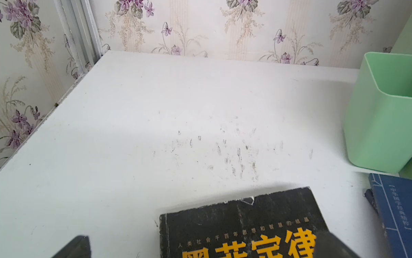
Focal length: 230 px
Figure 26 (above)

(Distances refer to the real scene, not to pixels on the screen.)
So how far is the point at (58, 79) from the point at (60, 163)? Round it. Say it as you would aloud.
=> twenty-three centimetres
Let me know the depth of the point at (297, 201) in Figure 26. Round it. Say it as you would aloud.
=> twenty-two centimetres
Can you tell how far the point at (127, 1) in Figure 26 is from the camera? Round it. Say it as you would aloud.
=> forty-six centimetres
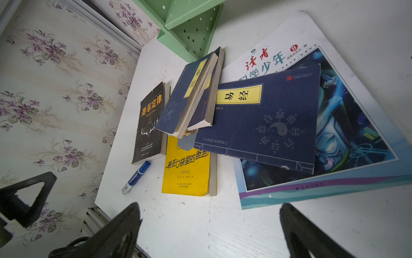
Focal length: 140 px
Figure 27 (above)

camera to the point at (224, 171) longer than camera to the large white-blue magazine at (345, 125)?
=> yes
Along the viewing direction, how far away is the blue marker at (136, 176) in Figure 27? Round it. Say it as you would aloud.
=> forty centimetres
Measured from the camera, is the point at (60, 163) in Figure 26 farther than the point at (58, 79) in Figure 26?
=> no
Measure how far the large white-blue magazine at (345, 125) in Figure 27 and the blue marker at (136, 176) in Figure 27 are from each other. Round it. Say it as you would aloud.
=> forty-five centimetres
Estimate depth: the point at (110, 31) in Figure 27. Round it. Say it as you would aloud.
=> sixty-eight centimetres
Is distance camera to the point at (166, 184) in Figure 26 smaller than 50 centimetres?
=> yes
